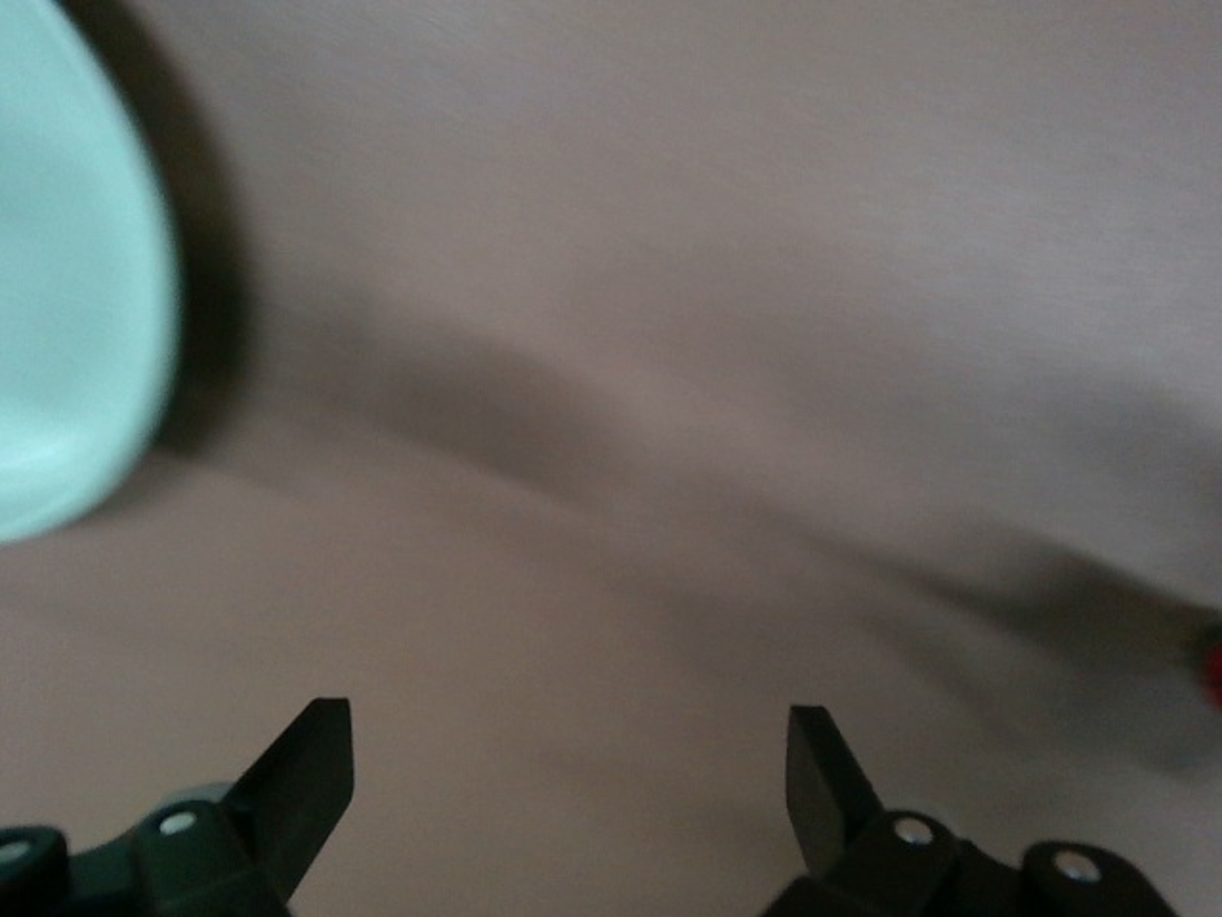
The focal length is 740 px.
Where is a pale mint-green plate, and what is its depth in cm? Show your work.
Position in the image: (86, 247)
Edge pixels: (88, 50), (88, 509)
Size in pixels = 509 - 50 = 459 px
Real size: about 13.2 cm
Distance = focal length * real size / size in pixels = 740 * 13.2 / 459 = 21.3 cm
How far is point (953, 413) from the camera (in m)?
0.235
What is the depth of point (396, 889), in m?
0.327
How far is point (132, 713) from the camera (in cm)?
29.5
